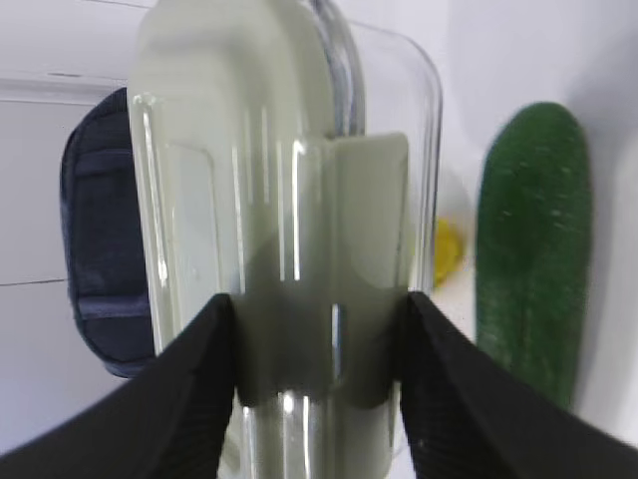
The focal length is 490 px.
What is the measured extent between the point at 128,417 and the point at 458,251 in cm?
21.7

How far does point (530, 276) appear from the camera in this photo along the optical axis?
0.580 feet

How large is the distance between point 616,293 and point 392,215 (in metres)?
0.137

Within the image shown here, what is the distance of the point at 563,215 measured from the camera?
0.173 meters

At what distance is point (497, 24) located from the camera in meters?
0.231

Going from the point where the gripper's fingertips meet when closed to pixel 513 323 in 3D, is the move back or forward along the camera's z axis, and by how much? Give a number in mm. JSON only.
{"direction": "forward", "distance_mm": 61}

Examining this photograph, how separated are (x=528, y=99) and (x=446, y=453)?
0.589ft

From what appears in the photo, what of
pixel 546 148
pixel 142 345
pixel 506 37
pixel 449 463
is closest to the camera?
pixel 449 463

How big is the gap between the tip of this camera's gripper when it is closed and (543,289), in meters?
0.098

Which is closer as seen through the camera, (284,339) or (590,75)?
(284,339)

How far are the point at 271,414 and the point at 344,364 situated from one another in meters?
0.020

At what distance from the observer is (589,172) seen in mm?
181

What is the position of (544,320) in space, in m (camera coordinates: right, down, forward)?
(0.081, 0.036, 0.178)

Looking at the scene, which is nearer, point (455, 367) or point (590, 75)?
point (455, 367)

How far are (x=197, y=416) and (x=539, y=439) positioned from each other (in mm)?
51

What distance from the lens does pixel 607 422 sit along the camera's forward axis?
192 mm

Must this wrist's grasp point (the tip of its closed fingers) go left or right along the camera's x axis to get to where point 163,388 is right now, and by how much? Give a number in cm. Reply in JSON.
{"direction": "left", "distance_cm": 2.3}

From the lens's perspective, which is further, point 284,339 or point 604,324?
point 604,324

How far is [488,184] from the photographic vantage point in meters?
0.187

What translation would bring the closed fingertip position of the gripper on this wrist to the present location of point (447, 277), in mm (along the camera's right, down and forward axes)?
(70, 6, 148)

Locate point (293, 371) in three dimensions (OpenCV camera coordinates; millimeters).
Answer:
(-6, 30, 98)

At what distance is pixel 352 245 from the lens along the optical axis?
0.300 ft

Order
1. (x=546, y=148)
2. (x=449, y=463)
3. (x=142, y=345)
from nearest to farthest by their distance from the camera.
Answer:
(x=449, y=463)
(x=546, y=148)
(x=142, y=345)

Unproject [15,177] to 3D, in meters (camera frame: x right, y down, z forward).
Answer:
(-0.553, -0.080, 0.892)

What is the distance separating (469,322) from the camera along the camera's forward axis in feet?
0.849

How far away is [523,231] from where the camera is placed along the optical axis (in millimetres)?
176
